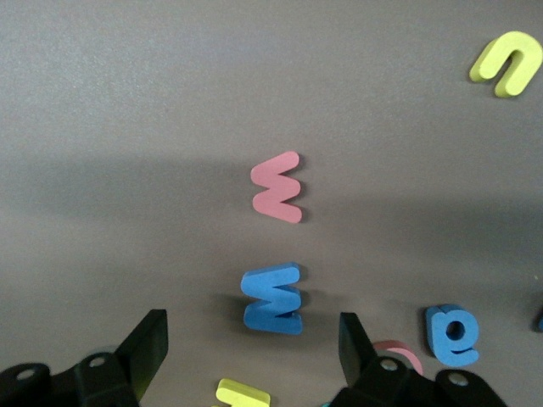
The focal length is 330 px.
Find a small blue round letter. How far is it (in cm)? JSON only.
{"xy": [454, 335], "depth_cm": 17.5}
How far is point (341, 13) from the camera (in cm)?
15.3
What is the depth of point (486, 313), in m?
0.176
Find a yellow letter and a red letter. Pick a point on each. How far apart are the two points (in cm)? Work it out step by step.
Yellow letter: pixel (514, 43), depth ≈ 14.7 cm
Red letter: pixel (277, 187), depth ≈ 16.2 cm
Difference across the image ≈ 12.4 cm
Depth difference = 16.2 − 14.7 = 1.5 cm
Distance = √(difference across the image² + depth difference²) = √(12.4² + 1.5²) = 12.5 cm
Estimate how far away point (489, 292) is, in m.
0.174
